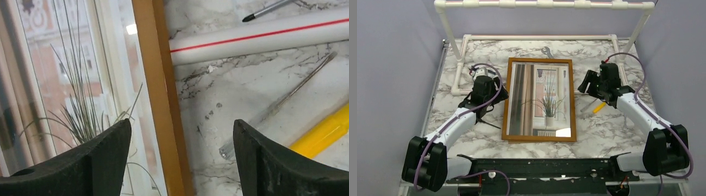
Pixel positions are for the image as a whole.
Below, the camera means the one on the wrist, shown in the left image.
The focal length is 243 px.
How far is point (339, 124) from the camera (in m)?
0.195
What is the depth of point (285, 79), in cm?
21.8
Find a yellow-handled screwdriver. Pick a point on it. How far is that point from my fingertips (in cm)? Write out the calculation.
Where the fingertips would meet: pixel (180, 125), depth ≈ 14.9 cm
Yellow-handled screwdriver: pixel (330, 128), depth ≈ 19.9 cm
Forward = object depth − fingertip depth = 19.9 − 14.9 = 5.0 cm
Right of the fingertips ≈ 12.3 cm
Down from the fingertips ≈ 1.0 cm
Straight-line distance = √(forward² + right² + down²) = √(5.0² + 12.3² + 1.0²) = 13.3 cm
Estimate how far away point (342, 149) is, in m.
0.209
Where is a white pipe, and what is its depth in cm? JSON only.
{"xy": [275, 36], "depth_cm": 19.1}
